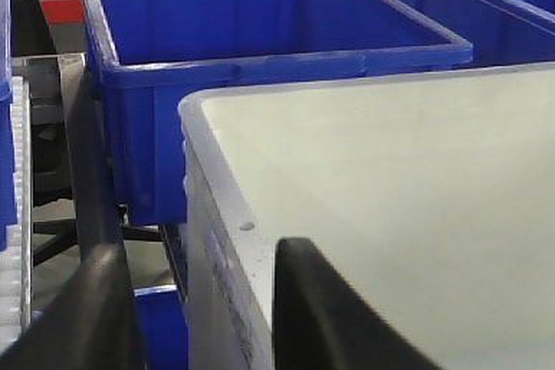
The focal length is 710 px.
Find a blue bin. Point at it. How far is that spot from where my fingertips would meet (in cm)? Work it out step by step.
Where the fingertips would meet: pixel (202, 291), depth: about 12.0 cm
Blue bin: pixel (180, 23), depth: about 103.7 cm
Ahead = object depth - fingertip depth = 103.7 - 12.0 = 91.7 cm
Right of the fingertips: about -3.0 cm
Down from the fingertips: about -16.1 cm
Straight-line distance = sqrt(ahead^2 + right^2 + down^2) = sqrt(91.7^2 + (-3.0)^2 + (-16.1)^2) = 93.2 cm
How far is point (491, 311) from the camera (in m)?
0.518
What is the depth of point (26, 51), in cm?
166.6
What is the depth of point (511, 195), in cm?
48.0
